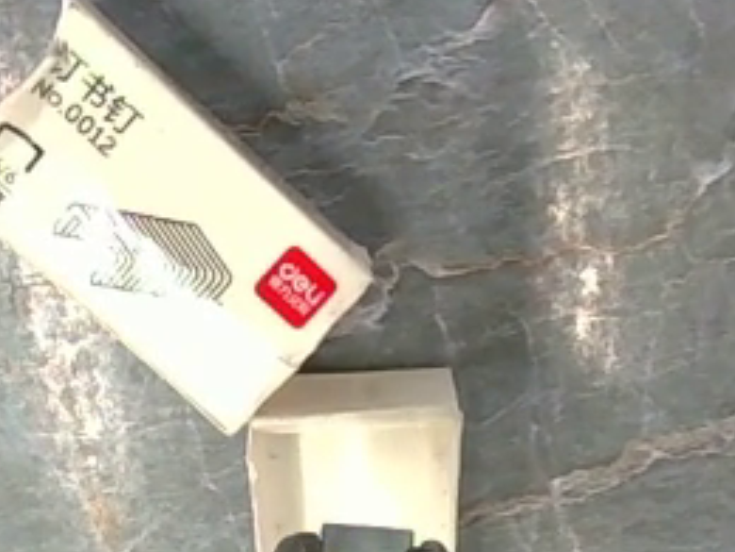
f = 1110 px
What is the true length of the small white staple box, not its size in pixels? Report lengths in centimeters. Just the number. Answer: 5.1
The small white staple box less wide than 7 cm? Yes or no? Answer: Yes
